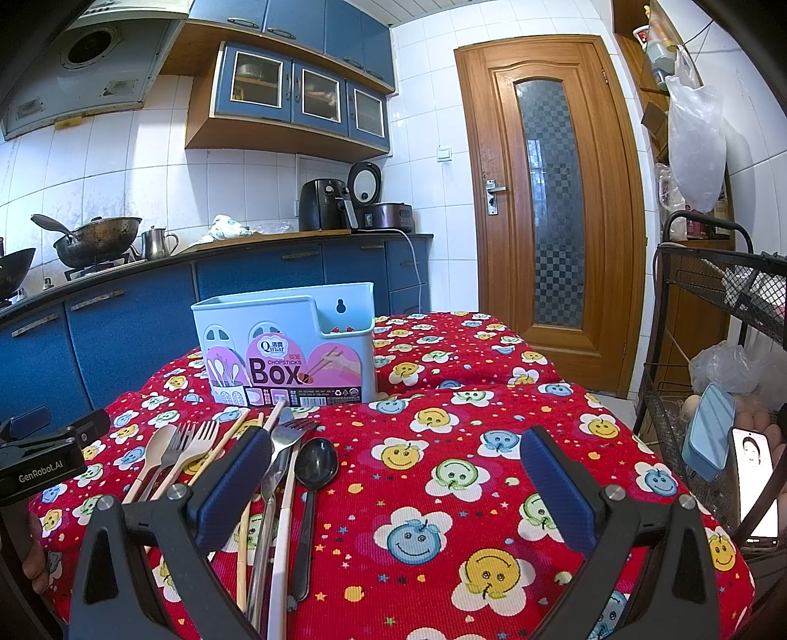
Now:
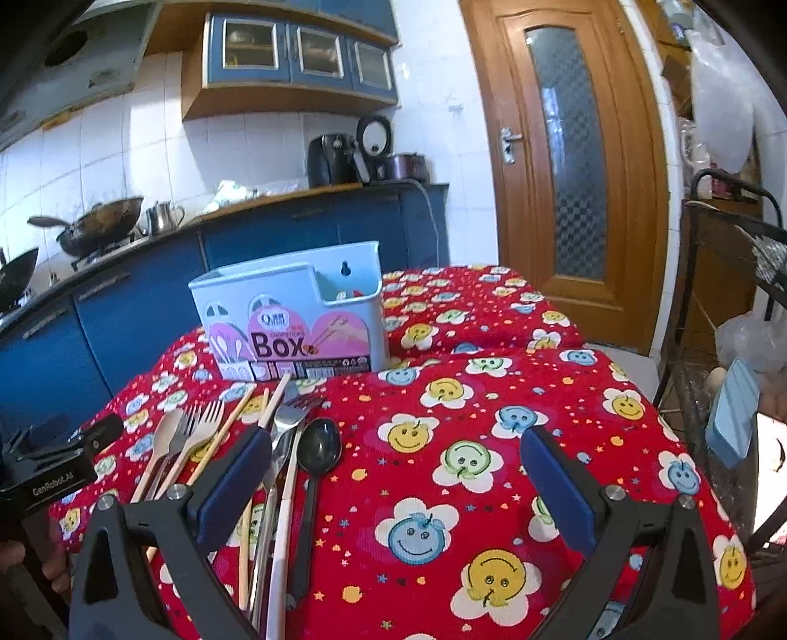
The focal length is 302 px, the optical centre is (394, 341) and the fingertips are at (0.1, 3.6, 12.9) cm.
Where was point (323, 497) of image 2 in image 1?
[321, 508]
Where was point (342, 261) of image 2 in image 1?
[338, 298]
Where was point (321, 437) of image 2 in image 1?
[319, 454]
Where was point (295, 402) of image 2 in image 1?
[290, 425]
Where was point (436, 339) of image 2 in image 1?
[422, 376]
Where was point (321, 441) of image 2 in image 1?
[318, 457]
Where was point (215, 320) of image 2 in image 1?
[214, 344]
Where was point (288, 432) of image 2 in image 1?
[285, 450]
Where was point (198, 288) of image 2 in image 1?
[200, 311]
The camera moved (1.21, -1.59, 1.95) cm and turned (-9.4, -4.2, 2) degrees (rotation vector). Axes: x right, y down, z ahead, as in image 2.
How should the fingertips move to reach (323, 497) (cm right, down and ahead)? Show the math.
Same point in image 1: (321, 508)
Lens distortion: large, but it mostly cancels out here
With the camera's turn undone = (321, 508) rotated by (9.4, 4.2, -2) degrees = (353, 448)
Parallax in y = 448 - 497 = -49 px
Pixels from centre = 448 - 341 = 107 px
Depth = (focal length × move down - pixels from centre × move ahead) / parallax = (302 × (-1.59) - 107 × 1.95) / (-49) = (-480.18 - 208.65) / (-49) = -688.83 / (-49) = 14.1 cm
Right of the camera ≈ -3.8 cm
Down from the camera ≈ 8.2 cm
Offset = (right, down, depth) - fingertips = (-3.8, 8.2, 14.1) - (0.1, 3.6, 12.9) = (-3.9, 4.6, 1.2) cm
If I closed now, would that point be between the fingertips? no
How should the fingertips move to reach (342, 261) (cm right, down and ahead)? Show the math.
Same point in image 1: (338, 298)
Lens distortion: small
With the camera's turn undone = (338, 298) rotated by (9.4, 4.2, -2) degrees = (357, 248)
Parallax in x = 357 - 342 = 15 px
Pixels from centre = 357 - 394 = -37 px
Depth = (focal length × move right - pixels from centre × move ahead) / parallax = (302 × 1.21 - (-37) × 1.95) / 15 = (365.42 - (-72.15)) / 15 = 437.57 / 15 = 29.2 cm
Right of the camera ≈ -5.2 cm
Down from the camera ≈ -8.0 cm
Offset = (right, down, depth) - fingertips = (-5.2, -8.0, 29.2) - (0.1, 3.6, 12.9) = (-5.3, -11.6, 16.3) cm
If I closed now, would that point be between the fingertips? no
